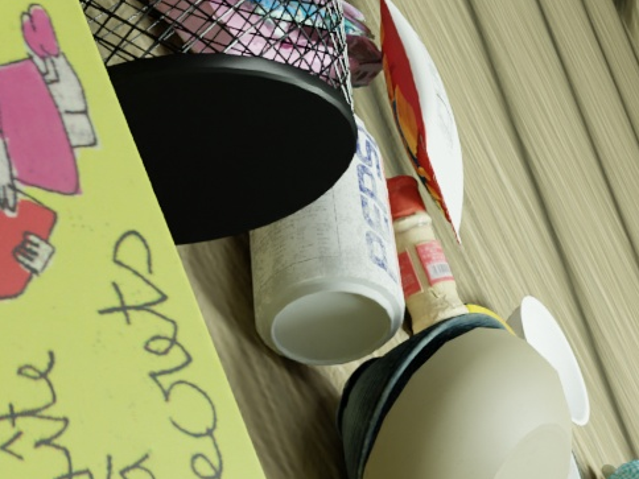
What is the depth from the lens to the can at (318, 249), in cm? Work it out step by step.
Edges: (358, 121), (392, 340)
Real size across the view: about 12.1 cm
Size in the image = sqrt((392 - 358)^2 + (340 - 121)^2) = 222 px
Focal length: about 1210 px
Distance = focal length * real size / size in the image = 1210 * 12.1 / 222 = 66.0 cm
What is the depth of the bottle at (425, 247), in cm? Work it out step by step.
Edges: (387, 179), (439, 321)
Real size across the view: about 10.3 cm
Size in the image = sqrt((439 - 387)^2 + (321 - 179)^2) = 151 px
Distance = focal length * real size / size in the image = 1210 * 10.3 / 151 = 82.5 cm
